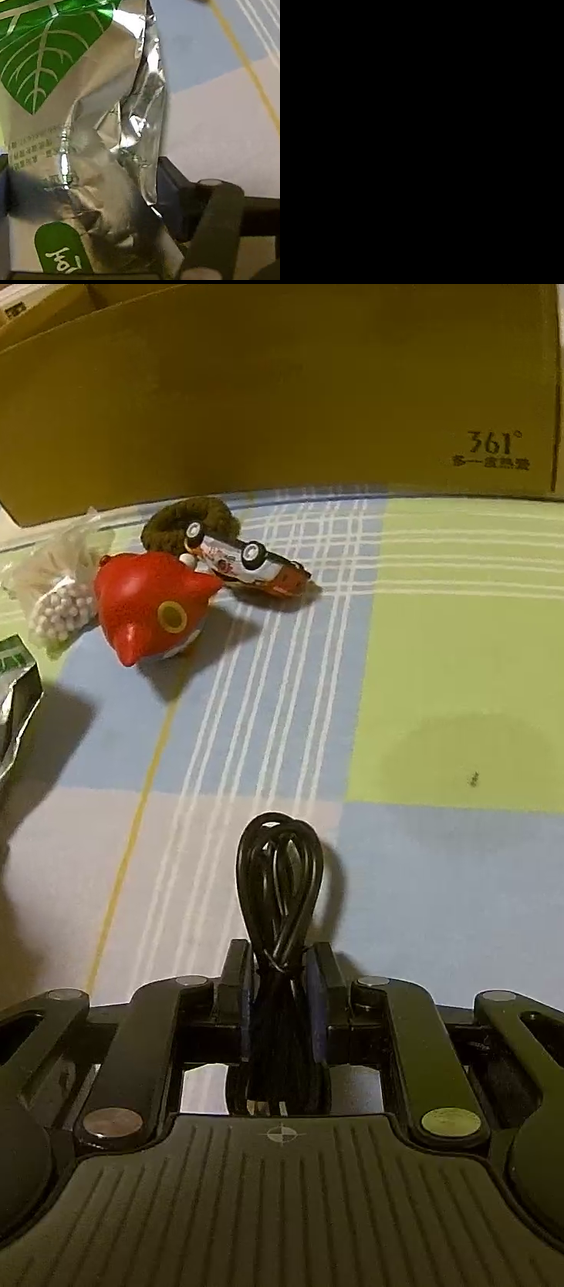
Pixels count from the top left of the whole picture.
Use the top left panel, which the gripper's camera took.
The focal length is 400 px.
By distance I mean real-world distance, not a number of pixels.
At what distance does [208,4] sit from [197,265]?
0.534 ft

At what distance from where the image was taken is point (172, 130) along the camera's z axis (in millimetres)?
181

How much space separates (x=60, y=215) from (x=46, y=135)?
26mm

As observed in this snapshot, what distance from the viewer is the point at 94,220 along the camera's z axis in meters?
0.123

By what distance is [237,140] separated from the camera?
183mm

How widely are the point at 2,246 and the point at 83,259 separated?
0.156ft

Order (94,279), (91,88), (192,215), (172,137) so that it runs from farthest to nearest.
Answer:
(172,137), (91,88), (192,215), (94,279)

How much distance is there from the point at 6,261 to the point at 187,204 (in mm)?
83

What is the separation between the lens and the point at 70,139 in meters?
0.123

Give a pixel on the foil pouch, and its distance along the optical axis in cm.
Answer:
(81, 78), 13.0 cm

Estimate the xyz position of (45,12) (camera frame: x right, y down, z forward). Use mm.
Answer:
(-36, -48, 142)

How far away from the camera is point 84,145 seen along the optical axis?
126 millimetres

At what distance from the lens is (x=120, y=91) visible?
13.5cm

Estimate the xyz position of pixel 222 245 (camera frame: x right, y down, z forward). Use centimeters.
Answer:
(1.7, 2.2, 7.8)

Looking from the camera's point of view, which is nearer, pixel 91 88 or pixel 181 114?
pixel 91 88

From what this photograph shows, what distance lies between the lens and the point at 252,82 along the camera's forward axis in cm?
19.1

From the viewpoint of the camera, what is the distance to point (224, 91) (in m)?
0.188

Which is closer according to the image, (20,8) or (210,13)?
(20,8)
